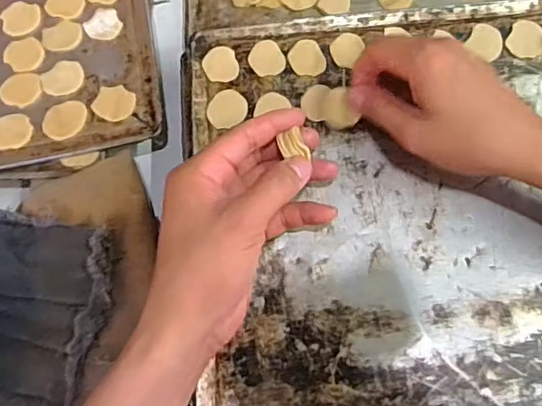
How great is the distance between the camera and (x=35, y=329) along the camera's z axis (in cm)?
42.7

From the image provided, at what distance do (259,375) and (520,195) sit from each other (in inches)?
8.80

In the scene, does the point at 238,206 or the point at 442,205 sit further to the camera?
the point at 442,205

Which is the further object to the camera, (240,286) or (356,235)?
(356,235)

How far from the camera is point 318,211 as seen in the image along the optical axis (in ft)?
1.20

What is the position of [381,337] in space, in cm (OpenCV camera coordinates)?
(7.7, 8.9, 38.7)

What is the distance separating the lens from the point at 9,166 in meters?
0.47

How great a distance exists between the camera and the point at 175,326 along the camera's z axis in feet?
1.02

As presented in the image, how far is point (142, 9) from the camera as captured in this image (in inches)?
18.78

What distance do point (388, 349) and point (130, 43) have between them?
1.040 ft

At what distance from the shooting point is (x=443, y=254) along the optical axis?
39.3 centimetres

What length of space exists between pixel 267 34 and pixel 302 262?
0.603ft

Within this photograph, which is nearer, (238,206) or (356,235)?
(238,206)

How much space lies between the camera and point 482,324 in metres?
0.38

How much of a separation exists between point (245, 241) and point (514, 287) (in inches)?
7.80

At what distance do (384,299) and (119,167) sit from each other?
0.22 m

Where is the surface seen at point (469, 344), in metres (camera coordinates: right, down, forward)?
(0.136, 0.094, 0.376)

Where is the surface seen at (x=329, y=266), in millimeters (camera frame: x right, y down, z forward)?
(44, 43, 402)

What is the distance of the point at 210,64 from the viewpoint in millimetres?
438

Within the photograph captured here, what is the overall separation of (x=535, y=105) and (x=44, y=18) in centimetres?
41.7

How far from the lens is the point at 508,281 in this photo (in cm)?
38.5
